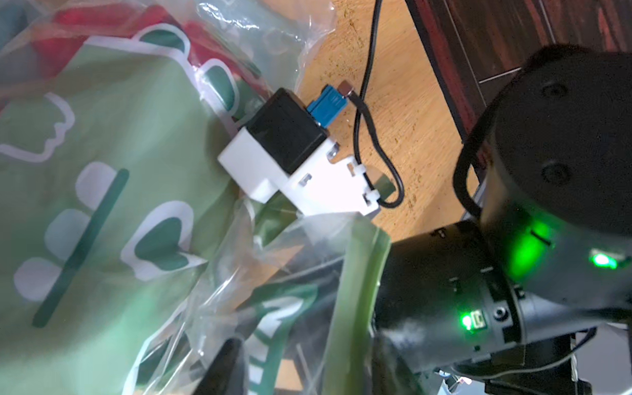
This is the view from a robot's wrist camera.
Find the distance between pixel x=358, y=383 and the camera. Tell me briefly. From where the picture was taken, pixel x=358, y=383 is about 9.1 centimeters away.
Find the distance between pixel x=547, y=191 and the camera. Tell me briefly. From where the picture was taken, pixel x=547, y=191 is about 9.9 centimeters away.
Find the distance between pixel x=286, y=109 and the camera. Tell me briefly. From where the picture was taken, pixel x=286, y=109 is about 16.1 centimeters away.
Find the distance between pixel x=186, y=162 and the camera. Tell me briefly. From where the picture was taken, pixel x=186, y=162 is about 15.3 centimeters away.
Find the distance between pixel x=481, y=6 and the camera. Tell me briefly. From where the picture was taken, pixel x=481, y=6 is about 48.5 centimeters away.
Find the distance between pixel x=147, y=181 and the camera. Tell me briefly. From where the picture was taken, pixel x=147, y=181 is about 14.0 centimeters away.
